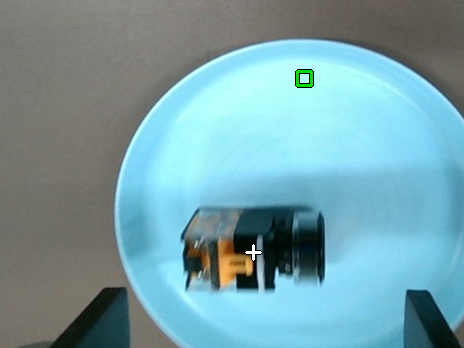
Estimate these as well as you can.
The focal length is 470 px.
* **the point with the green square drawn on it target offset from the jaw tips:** Right: 0.014 meters, up: 0.085 meters and forward: 0.062 meters
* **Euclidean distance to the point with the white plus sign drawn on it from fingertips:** 0.050 meters
